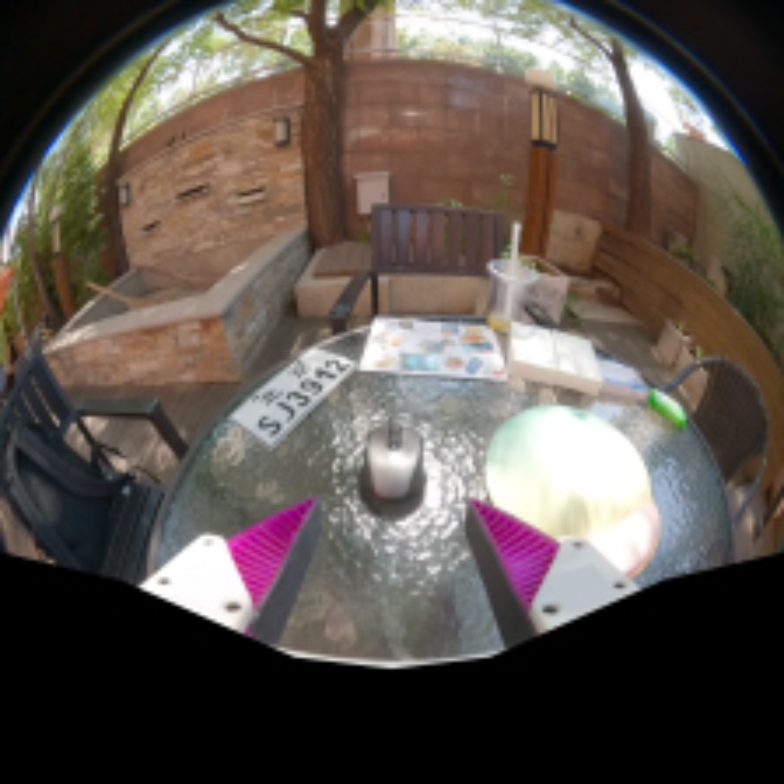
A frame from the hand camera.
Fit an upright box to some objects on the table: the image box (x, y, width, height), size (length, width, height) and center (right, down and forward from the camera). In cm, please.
- silver computer mouse: [360, 420, 64, 91]; [8.5, 5.6, 3.6]; [0.0, 6.7, 29.0] cm

